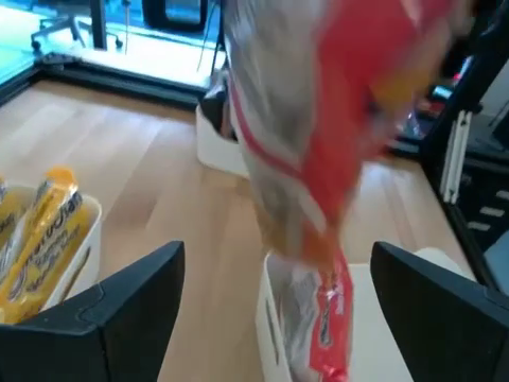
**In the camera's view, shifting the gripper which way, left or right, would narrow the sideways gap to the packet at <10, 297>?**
left

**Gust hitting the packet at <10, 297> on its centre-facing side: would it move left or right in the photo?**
left

